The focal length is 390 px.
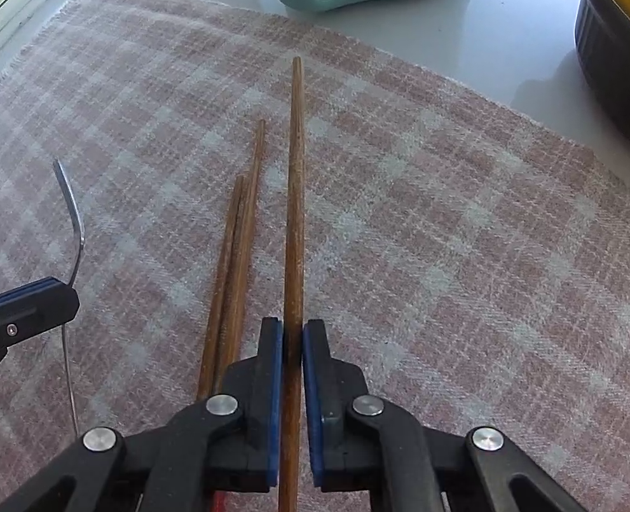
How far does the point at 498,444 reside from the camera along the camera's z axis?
2.69 inches

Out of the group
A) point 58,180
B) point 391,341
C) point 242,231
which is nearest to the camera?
point 391,341

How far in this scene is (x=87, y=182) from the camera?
0.731ft

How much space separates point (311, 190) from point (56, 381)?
183 mm

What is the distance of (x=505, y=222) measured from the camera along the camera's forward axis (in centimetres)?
17.3

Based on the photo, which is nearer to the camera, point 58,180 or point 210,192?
point 210,192

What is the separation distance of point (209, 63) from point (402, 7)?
0.466ft

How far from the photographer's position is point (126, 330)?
18.7cm

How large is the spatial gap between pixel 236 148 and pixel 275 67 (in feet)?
0.21

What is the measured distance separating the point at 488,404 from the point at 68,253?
244mm

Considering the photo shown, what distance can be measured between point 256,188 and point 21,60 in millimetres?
367

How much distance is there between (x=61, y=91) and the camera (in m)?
0.26

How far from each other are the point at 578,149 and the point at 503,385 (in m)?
0.13

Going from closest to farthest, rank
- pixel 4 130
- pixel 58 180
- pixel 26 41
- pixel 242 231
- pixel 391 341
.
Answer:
pixel 391 341 → pixel 242 231 → pixel 58 180 → pixel 4 130 → pixel 26 41

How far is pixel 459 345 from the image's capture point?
6.32 inches

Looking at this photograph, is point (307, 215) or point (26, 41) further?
point (26, 41)

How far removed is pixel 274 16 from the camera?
24.2cm

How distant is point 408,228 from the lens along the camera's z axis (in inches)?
7.10

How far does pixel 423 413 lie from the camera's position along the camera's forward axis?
0.505ft

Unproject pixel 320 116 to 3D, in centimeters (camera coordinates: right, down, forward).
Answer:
(0.3, -7.6, 20.6)

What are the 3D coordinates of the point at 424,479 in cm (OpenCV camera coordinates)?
(2.0, 4.1, 6.1)

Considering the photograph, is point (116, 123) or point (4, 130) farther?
point (4, 130)

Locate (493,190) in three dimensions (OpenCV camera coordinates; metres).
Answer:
(0.089, -0.031, 0.178)
